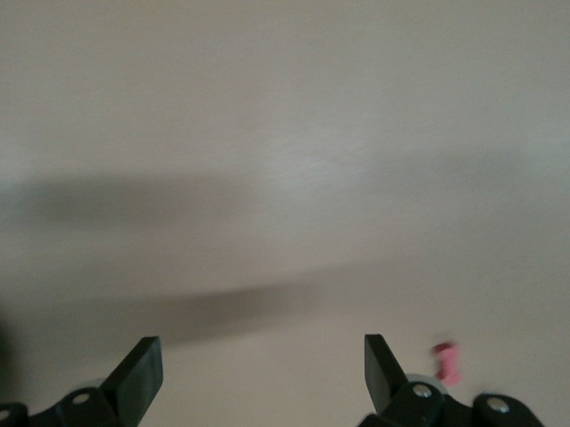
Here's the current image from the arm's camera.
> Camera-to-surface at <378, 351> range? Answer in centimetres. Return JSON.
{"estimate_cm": 13.0}
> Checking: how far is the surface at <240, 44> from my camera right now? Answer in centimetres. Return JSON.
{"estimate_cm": 21.9}
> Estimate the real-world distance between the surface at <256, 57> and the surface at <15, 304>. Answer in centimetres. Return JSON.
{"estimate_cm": 21.5}
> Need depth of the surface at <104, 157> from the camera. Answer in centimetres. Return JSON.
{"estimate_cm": 21.0}
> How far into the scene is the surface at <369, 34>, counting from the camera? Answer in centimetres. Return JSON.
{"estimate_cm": 23.6}
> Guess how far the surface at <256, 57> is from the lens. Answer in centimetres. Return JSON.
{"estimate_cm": 22.2}
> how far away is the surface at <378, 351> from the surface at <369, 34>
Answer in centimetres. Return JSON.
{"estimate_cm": 20.7}
